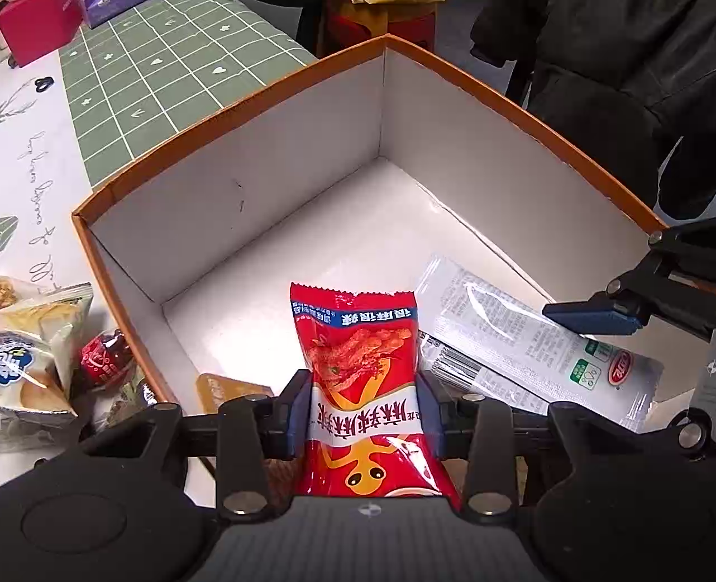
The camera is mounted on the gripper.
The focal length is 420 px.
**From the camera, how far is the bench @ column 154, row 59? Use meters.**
0.412 meters.

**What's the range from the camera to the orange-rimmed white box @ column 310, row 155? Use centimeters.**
26.4 centimeters.

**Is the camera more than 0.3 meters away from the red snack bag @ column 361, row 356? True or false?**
False.

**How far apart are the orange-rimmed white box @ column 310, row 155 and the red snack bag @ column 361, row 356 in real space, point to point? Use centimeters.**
15.9 centimeters.

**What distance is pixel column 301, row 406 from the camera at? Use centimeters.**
12.2 centimeters.

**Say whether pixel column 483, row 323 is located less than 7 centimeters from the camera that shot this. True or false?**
False.

